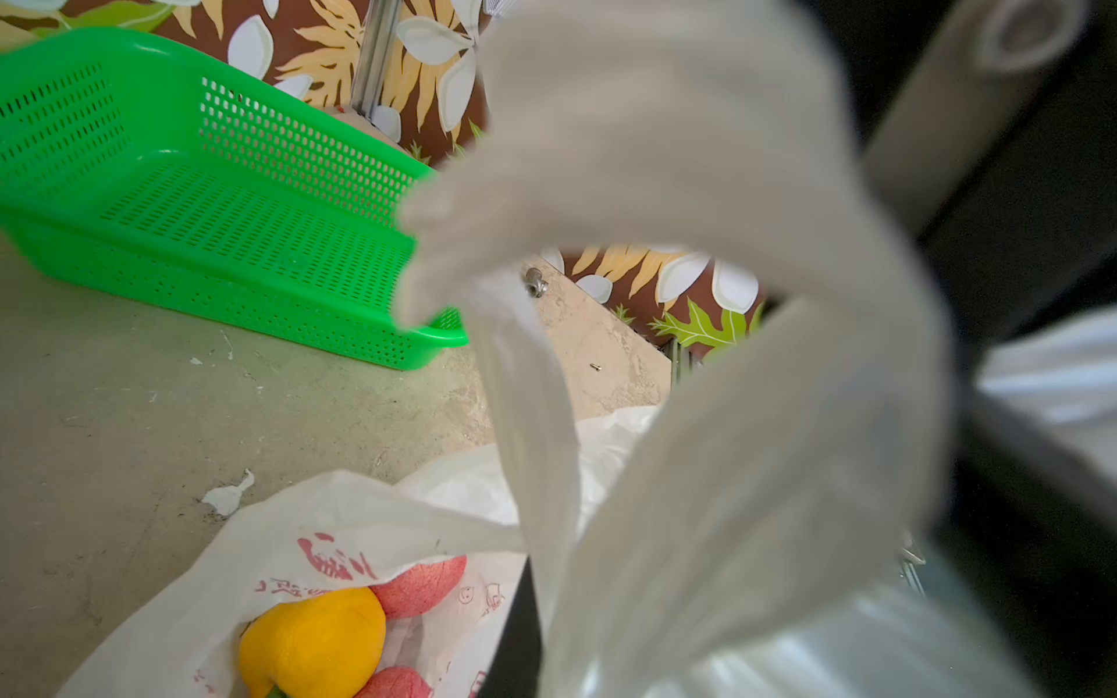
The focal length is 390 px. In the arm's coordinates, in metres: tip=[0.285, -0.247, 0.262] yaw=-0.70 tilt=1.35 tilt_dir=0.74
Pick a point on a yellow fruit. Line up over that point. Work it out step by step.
Yellow fruit: pixel (312, 648)
Going straight down, the gripper lands: below the image
Gap right in the image ≈ -0.040 m
Gap up in the image ≈ 0.012 m
Image right, in the arm's axes = (cos(yaw), sin(yaw)) = (cos(-0.70), sin(-0.70)) = (0.765, -0.644)
Image up, in the arm's axes = (-sin(yaw), cos(yaw)) = (0.644, 0.765)
Move = gap right * image right + gap up * image up = -0.040 * (0.765, -0.644) + 0.012 * (0.644, 0.765) = (-0.023, 0.035) m
New position = tip + move = (0.285, -0.247) + (-0.023, 0.035) = (0.262, -0.212) m
Length of the move = sqrt((-0.023)^2 + 0.035^2) = 0.042 m
Already lined up (within 0.02 m)? 0.042 >= 0.02, so no
